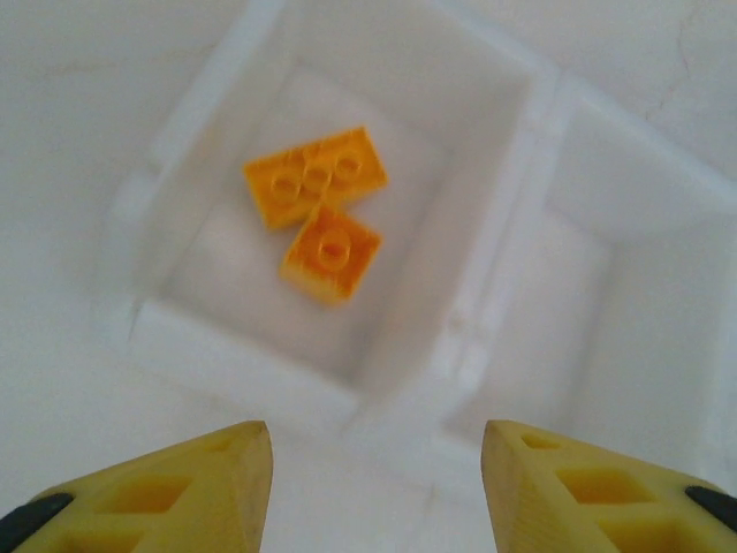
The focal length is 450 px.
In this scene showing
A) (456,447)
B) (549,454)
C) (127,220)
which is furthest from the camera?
(456,447)

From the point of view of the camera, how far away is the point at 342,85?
0.242 metres

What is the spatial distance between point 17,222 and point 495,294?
201mm

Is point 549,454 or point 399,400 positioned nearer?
point 549,454

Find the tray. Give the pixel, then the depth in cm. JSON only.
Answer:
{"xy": [507, 230], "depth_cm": 17.0}

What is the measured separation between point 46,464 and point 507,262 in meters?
0.199

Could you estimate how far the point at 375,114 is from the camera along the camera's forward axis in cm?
24.6

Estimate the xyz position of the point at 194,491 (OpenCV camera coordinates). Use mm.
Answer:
(-25, 31, 65)

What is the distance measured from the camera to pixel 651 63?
318 mm

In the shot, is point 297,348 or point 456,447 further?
point 297,348

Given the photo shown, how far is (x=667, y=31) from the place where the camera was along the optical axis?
1.077ft

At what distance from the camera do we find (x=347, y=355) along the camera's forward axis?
0.221 meters

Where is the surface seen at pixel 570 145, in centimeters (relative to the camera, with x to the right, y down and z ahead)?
(9.6, -6.2, 21.4)

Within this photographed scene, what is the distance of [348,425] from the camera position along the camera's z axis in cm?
17.8

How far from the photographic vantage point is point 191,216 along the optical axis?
18.9cm

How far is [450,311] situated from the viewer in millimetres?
158

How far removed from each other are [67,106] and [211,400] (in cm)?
14.9

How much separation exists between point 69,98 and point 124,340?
0.400ft
